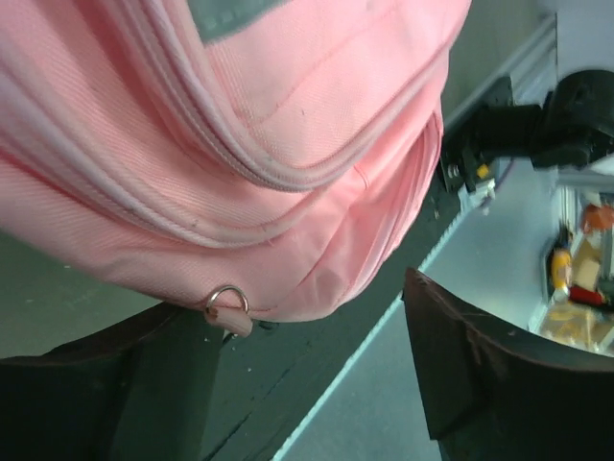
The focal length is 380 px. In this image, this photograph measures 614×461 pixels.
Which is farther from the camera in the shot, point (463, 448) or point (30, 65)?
point (463, 448)

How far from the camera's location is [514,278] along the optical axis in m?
0.643

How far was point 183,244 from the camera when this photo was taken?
95 mm

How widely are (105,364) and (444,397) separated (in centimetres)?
8.3

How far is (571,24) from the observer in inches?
22.92

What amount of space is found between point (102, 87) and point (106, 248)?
35 millimetres

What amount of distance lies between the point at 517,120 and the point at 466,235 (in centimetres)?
15.5

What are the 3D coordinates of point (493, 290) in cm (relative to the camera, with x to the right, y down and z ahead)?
(29.0, 10.1, 58.3)

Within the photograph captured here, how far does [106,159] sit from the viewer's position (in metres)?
0.075

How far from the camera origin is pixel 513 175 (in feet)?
1.894

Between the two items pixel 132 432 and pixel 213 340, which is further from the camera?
pixel 213 340

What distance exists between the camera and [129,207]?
80 millimetres

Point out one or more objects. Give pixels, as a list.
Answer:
- bag (241,144)
- zip ring (227,305)

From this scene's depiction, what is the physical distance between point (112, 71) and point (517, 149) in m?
0.431

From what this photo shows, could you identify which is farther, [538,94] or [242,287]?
[538,94]

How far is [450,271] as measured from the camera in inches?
18.56

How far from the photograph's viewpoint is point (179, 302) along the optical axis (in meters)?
0.103

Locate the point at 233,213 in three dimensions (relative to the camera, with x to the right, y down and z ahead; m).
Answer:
(-0.020, -0.003, 0.100)
